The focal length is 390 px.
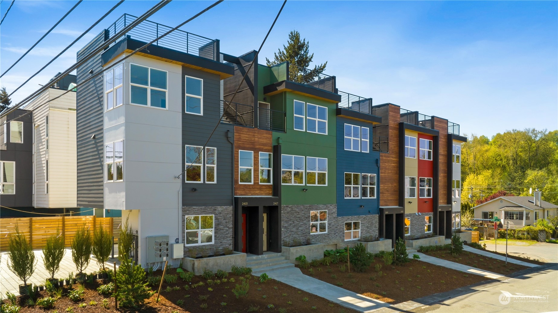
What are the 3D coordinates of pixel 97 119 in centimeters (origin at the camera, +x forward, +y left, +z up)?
(1556, 720, 148)

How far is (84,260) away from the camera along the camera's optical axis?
13125 millimetres

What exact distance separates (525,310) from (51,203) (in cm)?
2222

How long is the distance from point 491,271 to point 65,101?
2584 centimetres

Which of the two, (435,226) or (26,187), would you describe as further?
(435,226)

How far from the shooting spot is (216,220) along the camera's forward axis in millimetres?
16266

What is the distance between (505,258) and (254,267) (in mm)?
19307

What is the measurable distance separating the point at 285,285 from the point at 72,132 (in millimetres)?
14872

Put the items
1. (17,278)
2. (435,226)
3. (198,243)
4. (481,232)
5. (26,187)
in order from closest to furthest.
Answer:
(17,278) → (198,243) → (26,187) → (435,226) → (481,232)

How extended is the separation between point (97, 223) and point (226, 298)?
1015 centimetres

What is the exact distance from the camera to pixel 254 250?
17.9m

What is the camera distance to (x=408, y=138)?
91.0 ft

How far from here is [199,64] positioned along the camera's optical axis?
15.6m

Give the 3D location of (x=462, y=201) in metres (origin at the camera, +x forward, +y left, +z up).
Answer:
(53.81, -25.23, -6.20)

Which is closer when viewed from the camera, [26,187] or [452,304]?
[452,304]

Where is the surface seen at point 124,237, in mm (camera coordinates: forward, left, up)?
(13148, 5182, -2720)

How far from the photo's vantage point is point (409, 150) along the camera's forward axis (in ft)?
91.2

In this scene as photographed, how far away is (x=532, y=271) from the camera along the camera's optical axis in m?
22.9

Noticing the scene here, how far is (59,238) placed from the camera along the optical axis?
42.3 feet

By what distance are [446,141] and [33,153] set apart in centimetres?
2930

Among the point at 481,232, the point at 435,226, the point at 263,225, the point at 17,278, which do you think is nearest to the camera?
the point at 17,278

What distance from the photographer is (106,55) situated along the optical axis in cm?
1484

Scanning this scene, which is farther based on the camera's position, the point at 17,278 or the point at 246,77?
the point at 246,77
